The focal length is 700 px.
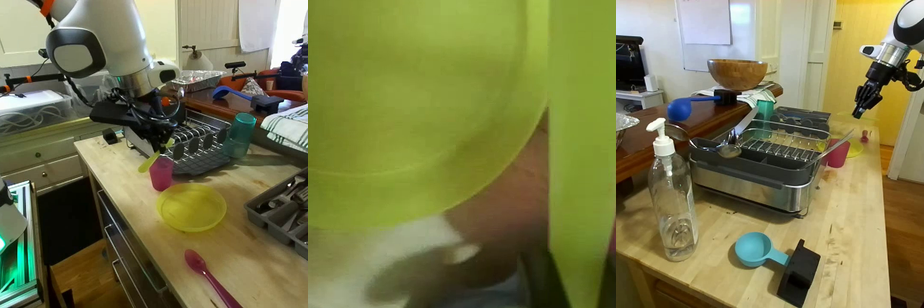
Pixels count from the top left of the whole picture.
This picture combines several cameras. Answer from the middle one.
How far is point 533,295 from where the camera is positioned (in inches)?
5.63

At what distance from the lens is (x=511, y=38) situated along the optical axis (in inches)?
12.04

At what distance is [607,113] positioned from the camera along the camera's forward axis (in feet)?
0.475

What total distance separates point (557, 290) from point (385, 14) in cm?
18.6

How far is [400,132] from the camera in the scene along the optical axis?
33.1 cm

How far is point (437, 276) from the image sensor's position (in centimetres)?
38.3

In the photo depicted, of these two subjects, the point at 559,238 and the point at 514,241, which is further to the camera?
the point at 514,241

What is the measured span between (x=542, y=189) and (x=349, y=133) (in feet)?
0.326

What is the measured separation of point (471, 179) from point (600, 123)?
0.593 feet

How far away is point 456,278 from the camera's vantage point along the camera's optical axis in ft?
1.262

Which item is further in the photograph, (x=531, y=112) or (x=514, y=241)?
(x=514, y=241)

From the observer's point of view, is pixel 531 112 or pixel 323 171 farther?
pixel 323 171

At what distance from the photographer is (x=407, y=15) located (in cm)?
29.9

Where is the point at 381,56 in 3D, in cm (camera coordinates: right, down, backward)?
(-3.5, -4.2, -31.0)

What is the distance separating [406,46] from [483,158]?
6.1 centimetres

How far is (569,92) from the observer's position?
145 millimetres

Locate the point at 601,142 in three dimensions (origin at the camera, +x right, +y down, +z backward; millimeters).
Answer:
(29, -2, -148)
